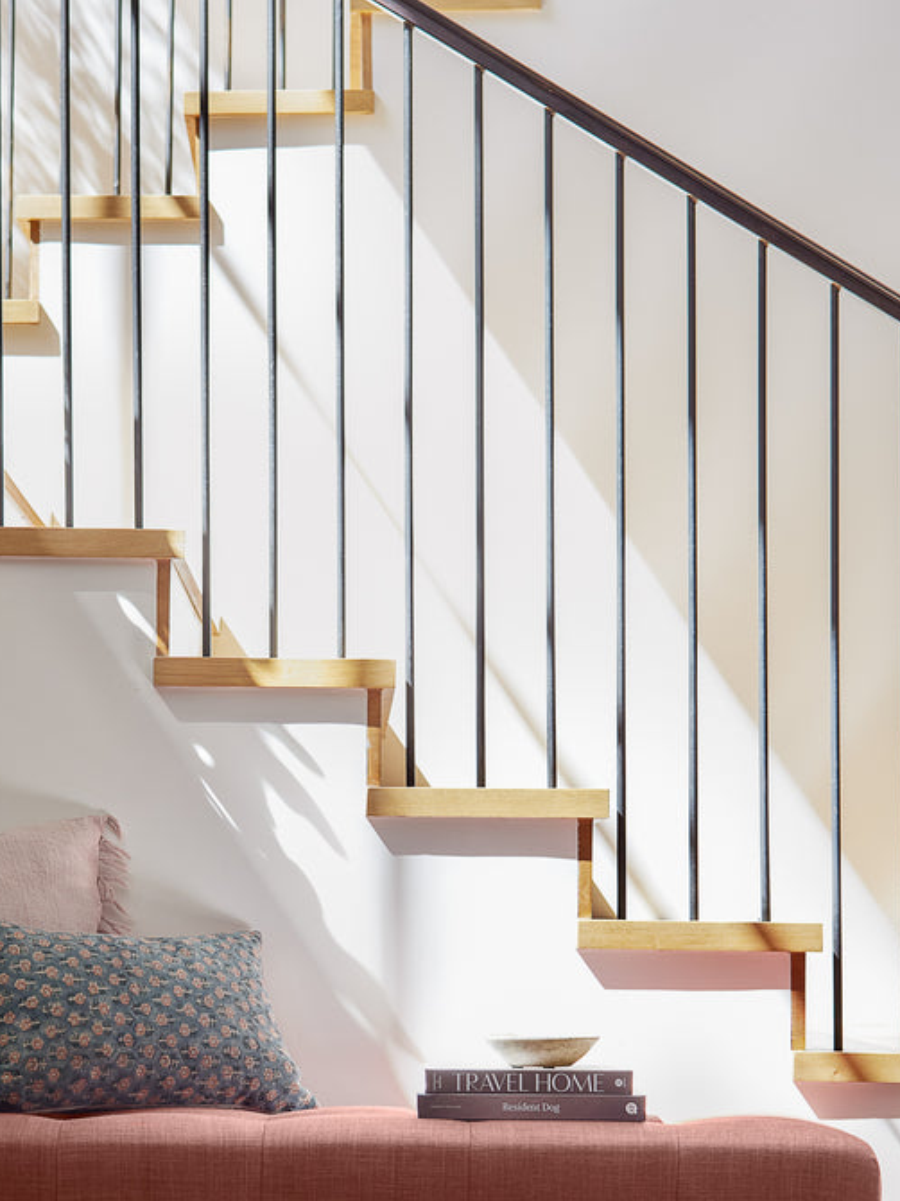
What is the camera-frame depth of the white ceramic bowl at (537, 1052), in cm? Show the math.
Edges: (489, 1043), (598, 1041)
True size parallel to the image plane ≈ 15.1 cm
Size in pixels = √((598 - 489)² + (1043 - 1041)²) = 109 px
Focal length ≈ 2150 px
Distance from the camera = focal length · true size / size in pixels = 2150 · 15.1 / 109 = 297.8 cm
